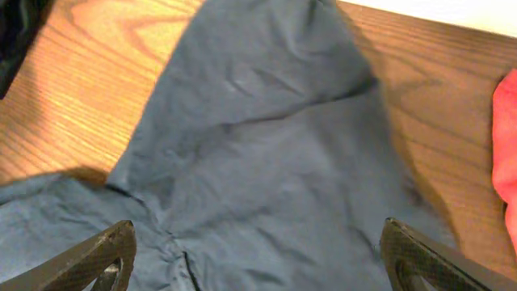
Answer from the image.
**Question:** How much does the wrist need to advance for the fingertips to be even with the blue fabric at (266, 162)?
**Answer:** That'd be 6.8 inches.

**Question:** Is my end effector aligned on the blue fabric at (266, 162) inside 1 inch? (Y/N)
**Answer:** N.

